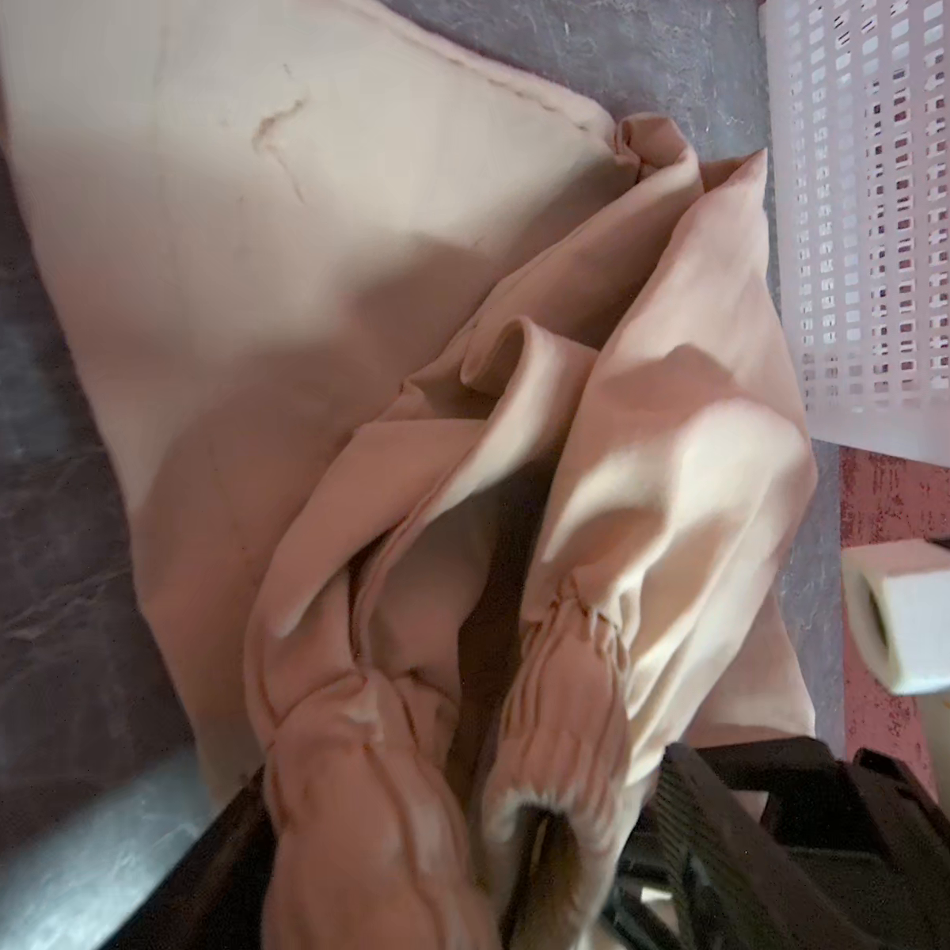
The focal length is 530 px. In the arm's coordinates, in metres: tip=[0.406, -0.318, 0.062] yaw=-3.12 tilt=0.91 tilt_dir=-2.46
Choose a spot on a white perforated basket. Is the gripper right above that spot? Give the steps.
White perforated basket: pixel (879, 67)
Where the gripper would land: (476, 780)
Error right in the image: about 0.295 m
Error up in the image: about 0.269 m
Image right, in the arm's axes = (cos(yaw), sin(yaw)) = (cos(-3.12), sin(-3.12)) = (-1.000, -0.022)
Image up, in the arm's axes = (-sin(yaw), cos(yaw)) = (0.022, -1.000)
Move = error right * image right + error up * image up = 0.295 * (-1.000, -0.022) + 0.269 * (0.022, -1.000) = (-0.289, -0.275) m
Goal = tip + move = (0.406, -0.318) + (-0.289, -0.275) = (0.117, -0.593) m
Length of the move = sqrt((-0.289)^2 + (-0.275)^2) = 0.399 m
Lined up (within 0.02 m)? 0.399 >= 0.02, so no
